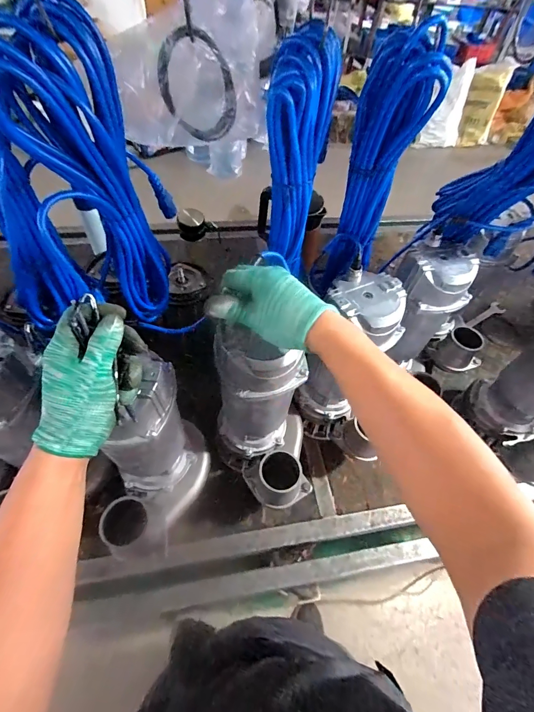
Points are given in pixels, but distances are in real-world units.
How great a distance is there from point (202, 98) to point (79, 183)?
160mm

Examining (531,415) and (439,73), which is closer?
(439,73)

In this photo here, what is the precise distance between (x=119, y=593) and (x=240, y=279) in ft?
2.039

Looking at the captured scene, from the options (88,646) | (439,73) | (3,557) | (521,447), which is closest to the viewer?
(3,557)

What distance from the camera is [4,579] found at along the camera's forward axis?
0.898ft

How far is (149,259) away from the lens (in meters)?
0.491

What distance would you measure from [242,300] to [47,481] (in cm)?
25.2

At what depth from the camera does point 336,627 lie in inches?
48.83

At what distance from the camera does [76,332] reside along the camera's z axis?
327 mm

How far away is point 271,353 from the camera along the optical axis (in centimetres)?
44.6

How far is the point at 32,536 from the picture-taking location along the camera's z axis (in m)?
0.289

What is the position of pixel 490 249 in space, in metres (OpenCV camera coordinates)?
(0.403, -0.192, 0.611)

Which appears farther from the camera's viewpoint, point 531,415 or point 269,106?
point 531,415

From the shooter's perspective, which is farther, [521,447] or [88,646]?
[521,447]

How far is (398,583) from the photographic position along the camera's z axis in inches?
50.81

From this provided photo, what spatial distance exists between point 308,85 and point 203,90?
10.6 centimetres

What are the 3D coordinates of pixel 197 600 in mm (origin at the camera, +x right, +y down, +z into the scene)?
(-133, 470, 653)

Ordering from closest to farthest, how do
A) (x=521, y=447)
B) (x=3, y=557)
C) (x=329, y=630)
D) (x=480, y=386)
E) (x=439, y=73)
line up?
1. (x=3, y=557)
2. (x=439, y=73)
3. (x=521, y=447)
4. (x=480, y=386)
5. (x=329, y=630)

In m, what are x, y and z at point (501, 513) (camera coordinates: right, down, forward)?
(0.178, 0.119, 0.257)

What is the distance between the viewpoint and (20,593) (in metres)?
0.274

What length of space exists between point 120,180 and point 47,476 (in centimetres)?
32.1

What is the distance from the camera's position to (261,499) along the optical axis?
2.001 ft

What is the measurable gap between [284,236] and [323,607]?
1.499m
